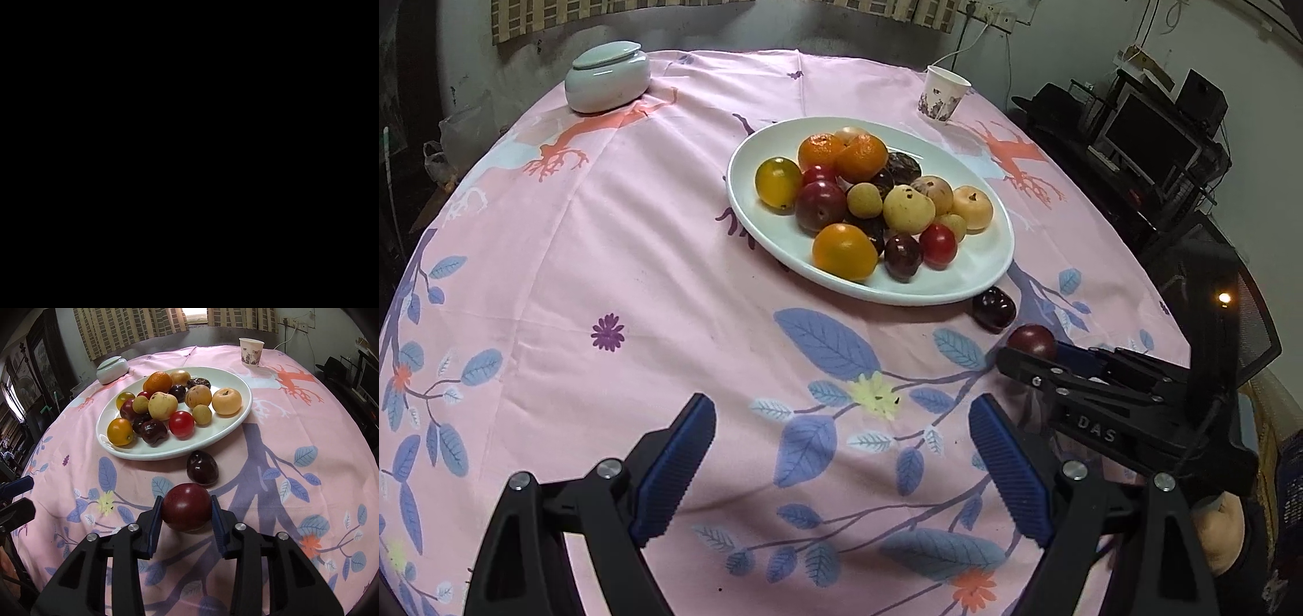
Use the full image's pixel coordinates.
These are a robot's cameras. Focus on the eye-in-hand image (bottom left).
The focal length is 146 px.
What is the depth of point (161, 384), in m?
0.200
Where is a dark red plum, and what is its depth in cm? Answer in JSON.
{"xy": [186, 506], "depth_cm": 10.0}
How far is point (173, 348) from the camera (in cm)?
87.0
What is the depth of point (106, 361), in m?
0.406
